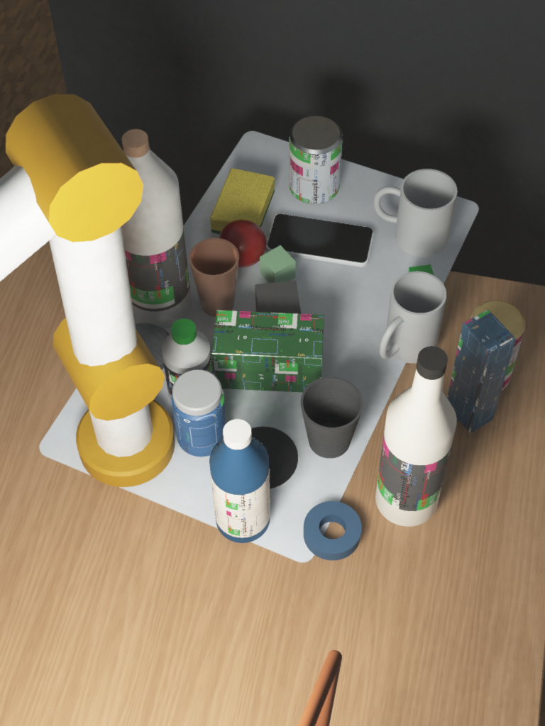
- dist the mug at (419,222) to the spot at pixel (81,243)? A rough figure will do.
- 2 feet
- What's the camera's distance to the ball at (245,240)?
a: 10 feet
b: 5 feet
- b
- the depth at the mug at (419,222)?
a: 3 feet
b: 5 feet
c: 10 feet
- b
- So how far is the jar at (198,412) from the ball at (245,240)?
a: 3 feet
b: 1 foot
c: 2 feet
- b
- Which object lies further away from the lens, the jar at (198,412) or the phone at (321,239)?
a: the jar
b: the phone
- b
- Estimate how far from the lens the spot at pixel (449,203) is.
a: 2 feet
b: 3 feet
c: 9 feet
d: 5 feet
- d
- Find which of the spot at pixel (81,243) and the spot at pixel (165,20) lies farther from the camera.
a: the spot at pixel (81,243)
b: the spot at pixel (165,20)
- b
